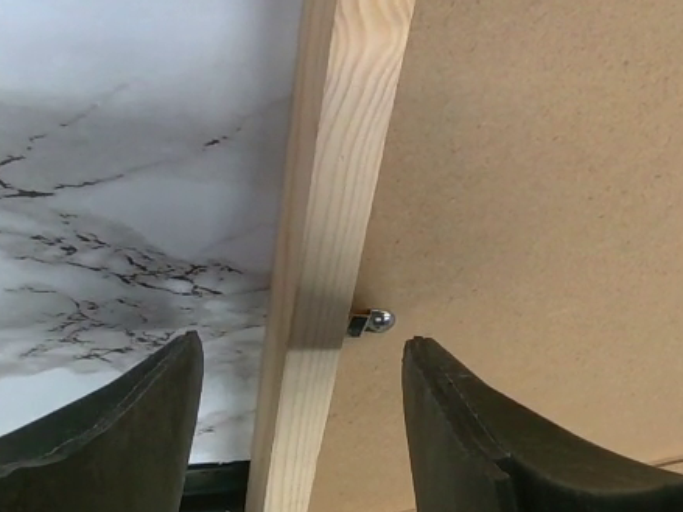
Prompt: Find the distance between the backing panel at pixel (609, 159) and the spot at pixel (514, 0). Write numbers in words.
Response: Six centimetres

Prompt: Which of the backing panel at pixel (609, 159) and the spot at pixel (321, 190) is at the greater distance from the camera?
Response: The backing panel at pixel (609, 159)

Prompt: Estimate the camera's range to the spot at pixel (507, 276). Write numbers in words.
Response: Eighteen centimetres

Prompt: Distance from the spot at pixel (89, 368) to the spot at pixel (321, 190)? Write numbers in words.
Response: Eight centimetres

